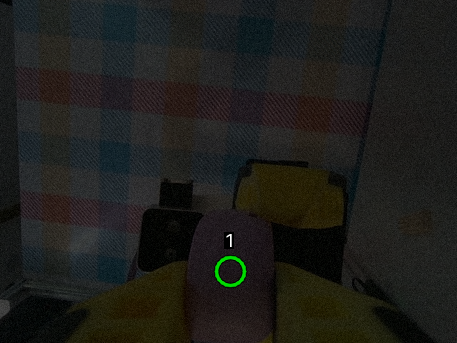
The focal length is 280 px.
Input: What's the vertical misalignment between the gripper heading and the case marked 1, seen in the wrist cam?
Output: 1.3 cm up
